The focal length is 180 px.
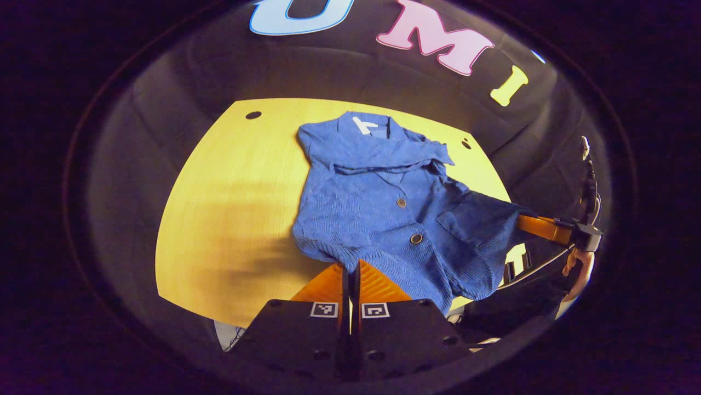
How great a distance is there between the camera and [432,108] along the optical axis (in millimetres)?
542

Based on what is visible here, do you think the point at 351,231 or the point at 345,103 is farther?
the point at 345,103

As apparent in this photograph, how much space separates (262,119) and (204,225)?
389mm

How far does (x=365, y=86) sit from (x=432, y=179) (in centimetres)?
39.8

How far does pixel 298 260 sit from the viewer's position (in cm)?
28.0

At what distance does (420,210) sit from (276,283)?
324 mm

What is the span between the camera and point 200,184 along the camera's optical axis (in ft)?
1.026

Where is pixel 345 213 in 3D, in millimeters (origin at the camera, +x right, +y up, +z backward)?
(-10, -22, -319)

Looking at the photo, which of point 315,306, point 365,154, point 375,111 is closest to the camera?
point 315,306

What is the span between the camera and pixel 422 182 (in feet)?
1.288

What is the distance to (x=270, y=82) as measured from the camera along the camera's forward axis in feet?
1.275

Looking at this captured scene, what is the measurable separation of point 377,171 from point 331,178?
0.346 ft

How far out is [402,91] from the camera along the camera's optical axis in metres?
0.472

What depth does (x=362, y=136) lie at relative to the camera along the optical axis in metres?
0.431

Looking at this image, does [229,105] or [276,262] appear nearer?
[276,262]

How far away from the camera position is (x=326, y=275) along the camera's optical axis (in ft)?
0.383

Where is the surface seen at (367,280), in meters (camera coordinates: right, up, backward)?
(0.011, -0.060, -0.108)

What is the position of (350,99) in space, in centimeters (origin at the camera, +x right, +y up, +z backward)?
(0.0, 41.0, -51.9)

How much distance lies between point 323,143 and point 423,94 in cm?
43.4

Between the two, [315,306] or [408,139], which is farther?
[408,139]

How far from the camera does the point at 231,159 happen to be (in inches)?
14.19

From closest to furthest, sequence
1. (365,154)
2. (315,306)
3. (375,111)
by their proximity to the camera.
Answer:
1. (315,306)
2. (365,154)
3. (375,111)

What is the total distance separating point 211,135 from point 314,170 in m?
0.402
